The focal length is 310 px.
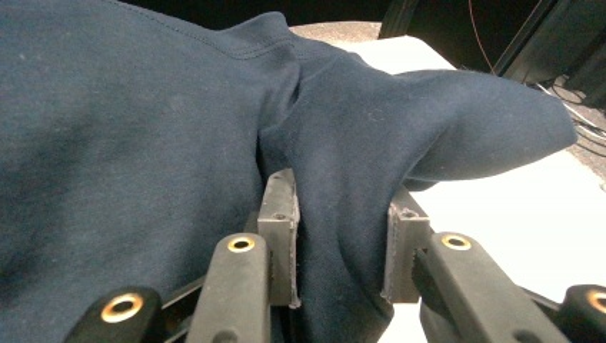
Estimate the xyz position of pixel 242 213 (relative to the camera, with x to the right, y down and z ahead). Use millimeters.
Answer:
(-22, 15, 112)

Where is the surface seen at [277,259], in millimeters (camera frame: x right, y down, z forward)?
(-6, 22, 79)

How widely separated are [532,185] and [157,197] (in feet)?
1.180

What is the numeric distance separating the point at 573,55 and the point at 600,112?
36.0 centimetres

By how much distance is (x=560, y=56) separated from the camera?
1492 millimetres

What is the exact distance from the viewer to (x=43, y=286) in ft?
0.241

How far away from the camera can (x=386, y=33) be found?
1.468 metres

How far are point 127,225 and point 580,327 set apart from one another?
0.101 metres

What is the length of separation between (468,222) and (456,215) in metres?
0.011

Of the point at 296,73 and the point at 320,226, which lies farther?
the point at 296,73

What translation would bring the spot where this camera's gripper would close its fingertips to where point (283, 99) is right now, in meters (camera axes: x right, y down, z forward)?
(-0.017, -0.039, 0.029)

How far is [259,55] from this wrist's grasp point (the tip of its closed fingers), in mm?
86

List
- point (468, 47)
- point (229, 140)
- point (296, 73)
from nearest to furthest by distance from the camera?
point (229, 140), point (296, 73), point (468, 47)

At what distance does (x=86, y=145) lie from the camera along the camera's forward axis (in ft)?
0.265

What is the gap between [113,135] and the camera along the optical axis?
8.5 cm

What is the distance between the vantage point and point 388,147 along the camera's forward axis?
7.8cm

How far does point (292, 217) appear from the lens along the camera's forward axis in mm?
78

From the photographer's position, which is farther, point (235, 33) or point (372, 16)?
point (372, 16)

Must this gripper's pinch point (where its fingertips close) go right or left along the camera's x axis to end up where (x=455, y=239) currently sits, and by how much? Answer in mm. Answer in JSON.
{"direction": "right", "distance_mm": 25}

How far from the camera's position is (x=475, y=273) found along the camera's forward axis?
0.189ft

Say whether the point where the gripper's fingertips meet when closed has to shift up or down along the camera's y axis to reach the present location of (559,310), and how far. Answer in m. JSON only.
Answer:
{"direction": "down", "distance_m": 0.019}

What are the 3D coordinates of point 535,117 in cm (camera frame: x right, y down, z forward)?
(6.2, -1.4, 8.2)

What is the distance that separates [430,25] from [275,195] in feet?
5.177

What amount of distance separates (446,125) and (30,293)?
4.21 inches

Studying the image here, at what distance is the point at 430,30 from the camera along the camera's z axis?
1410 millimetres

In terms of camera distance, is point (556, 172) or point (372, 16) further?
point (372, 16)

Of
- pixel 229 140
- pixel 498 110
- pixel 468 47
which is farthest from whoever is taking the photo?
pixel 468 47
